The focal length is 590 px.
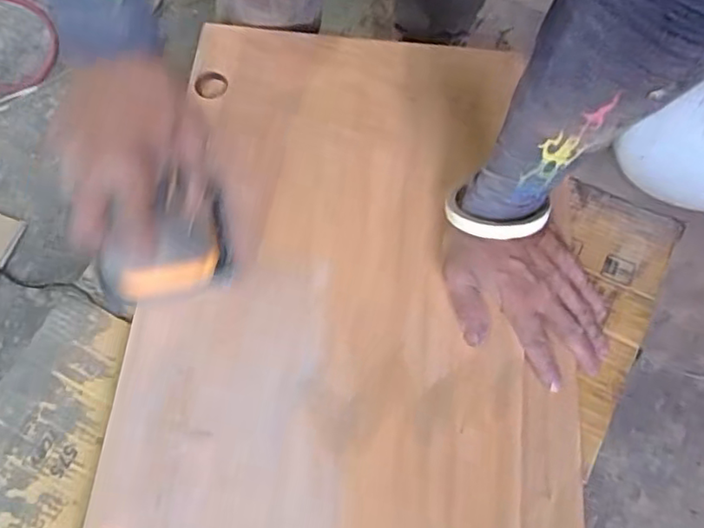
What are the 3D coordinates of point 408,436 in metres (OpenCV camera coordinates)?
(0.046, 0.146, 0.493)

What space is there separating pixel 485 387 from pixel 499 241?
0.416 ft

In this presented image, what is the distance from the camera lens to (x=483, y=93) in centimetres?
63.9

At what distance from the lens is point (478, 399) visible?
50.5 cm

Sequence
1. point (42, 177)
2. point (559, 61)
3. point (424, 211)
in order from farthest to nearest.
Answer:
point (42, 177) → point (424, 211) → point (559, 61)

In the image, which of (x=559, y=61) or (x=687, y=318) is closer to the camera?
(x=559, y=61)

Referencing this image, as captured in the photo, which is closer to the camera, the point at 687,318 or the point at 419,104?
the point at 419,104

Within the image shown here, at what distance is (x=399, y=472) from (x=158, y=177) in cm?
30.0

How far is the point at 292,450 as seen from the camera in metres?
0.48

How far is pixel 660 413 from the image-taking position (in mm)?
928

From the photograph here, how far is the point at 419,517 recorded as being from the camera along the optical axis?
46.7cm

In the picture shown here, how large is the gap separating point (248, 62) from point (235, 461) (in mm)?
410

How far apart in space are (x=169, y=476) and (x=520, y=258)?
34.9 cm

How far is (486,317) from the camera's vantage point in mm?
520

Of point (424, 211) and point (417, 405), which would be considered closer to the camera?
point (417, 405)

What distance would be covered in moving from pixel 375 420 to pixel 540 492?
14.7cm

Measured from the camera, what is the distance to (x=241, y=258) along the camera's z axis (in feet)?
1.78

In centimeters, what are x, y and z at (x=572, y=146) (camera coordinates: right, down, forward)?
(14.4, -7.6, 40.9)

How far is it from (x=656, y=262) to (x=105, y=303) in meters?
0.54

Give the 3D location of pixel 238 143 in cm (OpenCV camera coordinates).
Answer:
(-11.5, -11.8, 59.3)

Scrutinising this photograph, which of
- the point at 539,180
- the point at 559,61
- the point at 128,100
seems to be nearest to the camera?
the point at 559,61

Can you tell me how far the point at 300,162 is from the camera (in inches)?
23.37

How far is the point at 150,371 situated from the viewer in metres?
0.50
